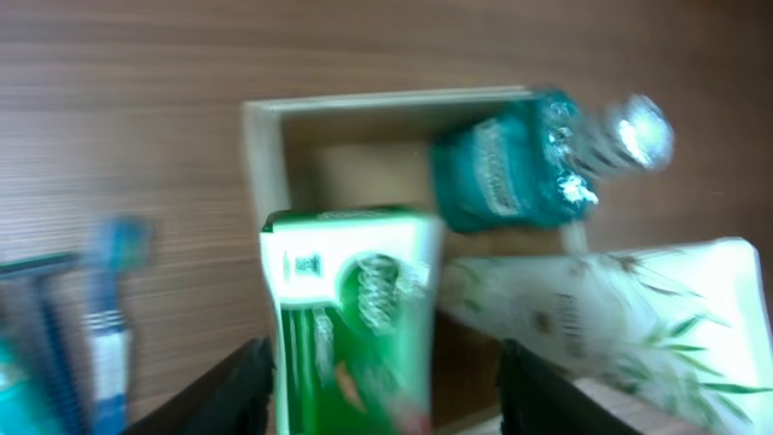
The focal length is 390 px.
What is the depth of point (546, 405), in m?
0.067
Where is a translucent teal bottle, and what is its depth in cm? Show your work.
Pixel: (519, 164)
Opposite edges: (522, 100), (578, 219)
Apparent size = √((578 − 522)² + (219 − 100)²) = 132 px
Real size ≈ 7.4 cm
Depth = focal length × real size / apparent size = 390 × 7.4 / 132 = 21.9 cm
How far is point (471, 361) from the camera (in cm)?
33.2
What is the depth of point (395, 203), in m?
0.314
